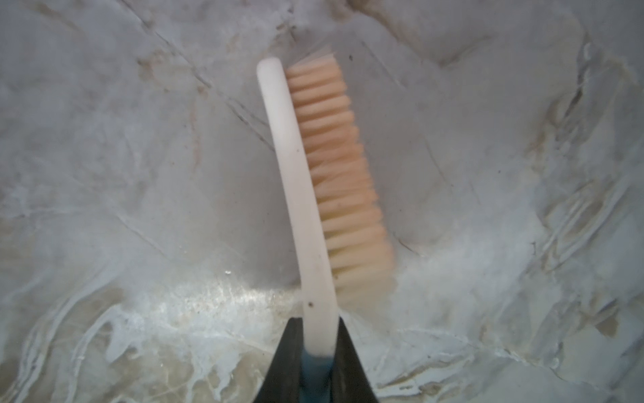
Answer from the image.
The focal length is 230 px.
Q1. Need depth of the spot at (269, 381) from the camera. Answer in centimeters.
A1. About 6.3 cm.

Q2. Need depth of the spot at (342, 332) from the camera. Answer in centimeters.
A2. About 8.1 cm.

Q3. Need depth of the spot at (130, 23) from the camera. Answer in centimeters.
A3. About 9.1 cm.

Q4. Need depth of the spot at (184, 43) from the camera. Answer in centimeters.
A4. About 9.5 cm.

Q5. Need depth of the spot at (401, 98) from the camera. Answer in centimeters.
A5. About 11.5 cm.

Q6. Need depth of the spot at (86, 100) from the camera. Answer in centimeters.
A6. About 9.3 cm.

